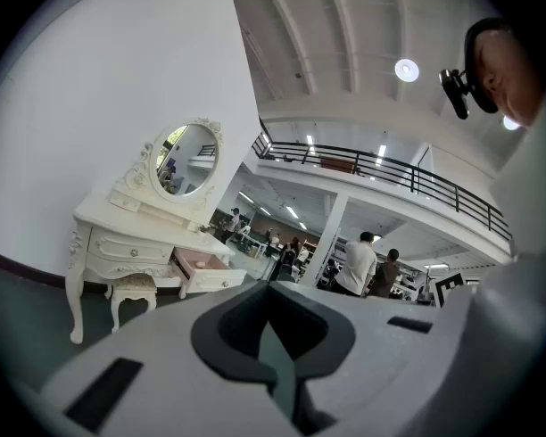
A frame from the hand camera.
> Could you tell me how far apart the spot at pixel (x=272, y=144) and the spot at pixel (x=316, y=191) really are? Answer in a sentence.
Between the spot at pixel (x=272, y=144) and the spot at pixel (x=316, y=191), the distance is 6.9 feet.
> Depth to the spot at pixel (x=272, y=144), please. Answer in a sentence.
The z-distance from the camera to the spot at pixel (x=272, y=144) is 12.6 feet.
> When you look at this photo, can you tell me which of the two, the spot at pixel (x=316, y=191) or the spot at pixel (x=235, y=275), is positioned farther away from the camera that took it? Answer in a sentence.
Of the pair the spot at pixel (x=316, y=191) and the spot at pixel (x=235, y=275), the one farther out is the spot at pixel (x=316, y=191).
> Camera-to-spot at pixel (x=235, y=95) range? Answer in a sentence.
The spot at pixel (x=235, y=95) appears at a camera distance of 2.9 feet.
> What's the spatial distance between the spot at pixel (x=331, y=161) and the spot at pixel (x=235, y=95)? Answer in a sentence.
The distance of the spot at pixel (x=331, y=161) from the spot at pixel (x=235, y=95) is about 9.5 feet.
